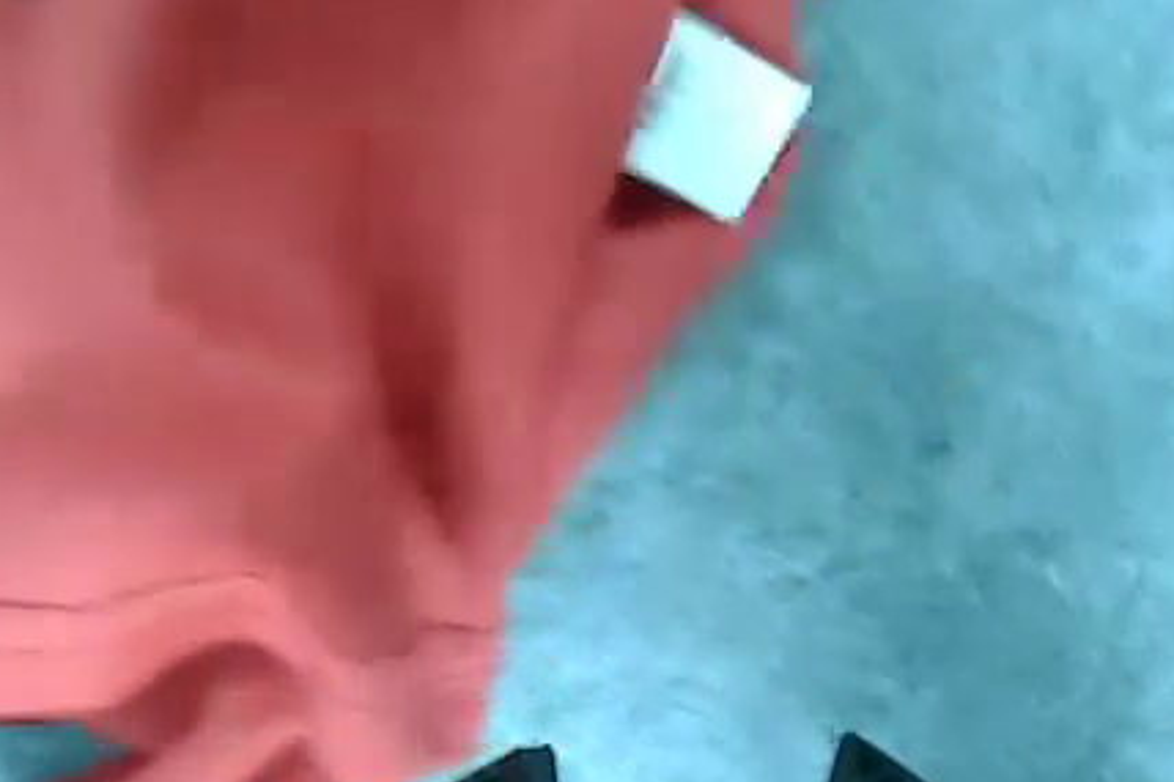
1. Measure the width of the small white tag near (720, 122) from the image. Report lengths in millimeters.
15 mm.
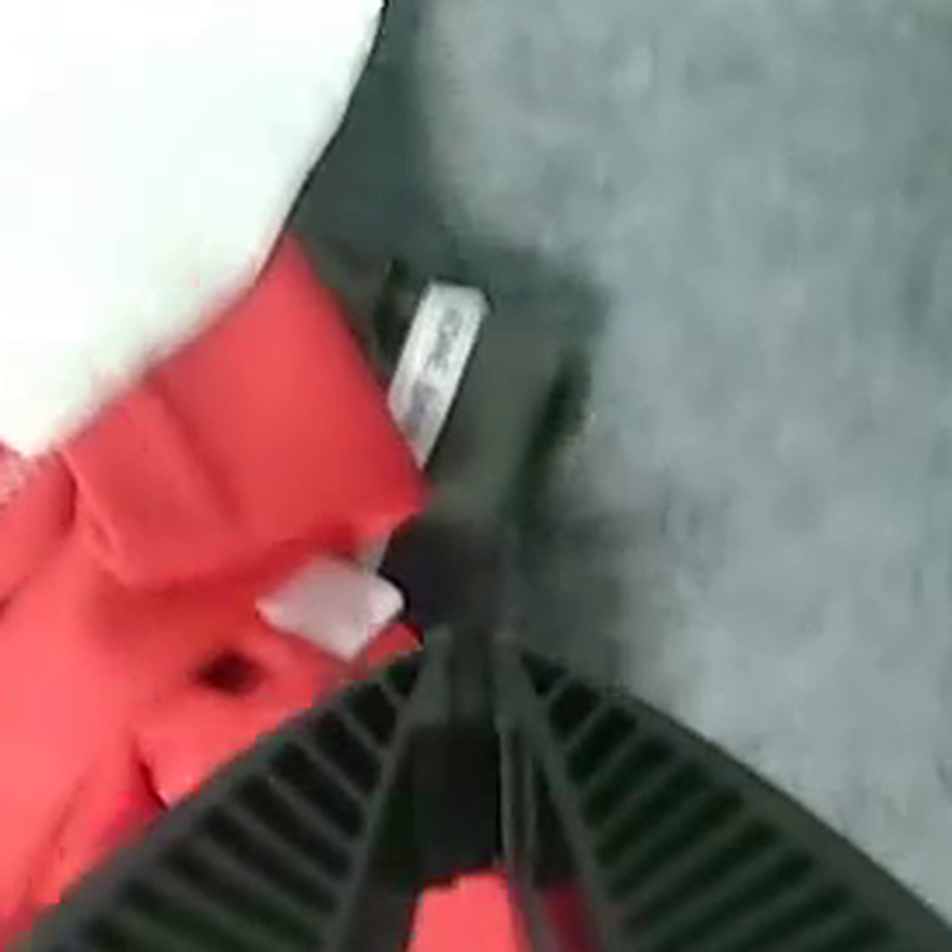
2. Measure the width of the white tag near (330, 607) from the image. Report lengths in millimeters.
14 mm.
